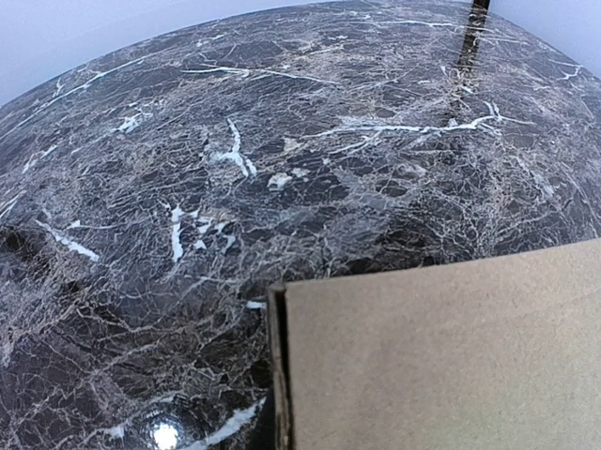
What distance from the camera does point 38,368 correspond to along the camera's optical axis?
0.422 ft

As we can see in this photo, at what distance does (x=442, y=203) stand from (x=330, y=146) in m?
0.09

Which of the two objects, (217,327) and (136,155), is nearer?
(217,327)

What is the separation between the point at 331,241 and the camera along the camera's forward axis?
17.3cm

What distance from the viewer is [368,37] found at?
34.3 cm

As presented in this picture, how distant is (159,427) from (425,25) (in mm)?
536

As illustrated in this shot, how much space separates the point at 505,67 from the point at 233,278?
0.41 meters

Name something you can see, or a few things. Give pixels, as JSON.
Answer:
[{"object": "panel", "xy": [441, 356]}]

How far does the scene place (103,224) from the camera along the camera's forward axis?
0.19 meters

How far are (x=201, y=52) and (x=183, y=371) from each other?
34.1cm

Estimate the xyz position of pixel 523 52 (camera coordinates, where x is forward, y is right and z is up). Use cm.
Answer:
(35.4, 35.3, 26.6)

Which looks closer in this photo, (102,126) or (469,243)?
(469,243)

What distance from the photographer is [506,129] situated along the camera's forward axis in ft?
0.76

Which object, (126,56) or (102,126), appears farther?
(126,56)

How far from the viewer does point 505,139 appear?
0.22 meters

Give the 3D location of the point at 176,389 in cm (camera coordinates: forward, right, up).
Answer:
(12.8, -5.3, -7.4)

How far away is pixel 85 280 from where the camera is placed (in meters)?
0.16

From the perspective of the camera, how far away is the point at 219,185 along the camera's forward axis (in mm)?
200
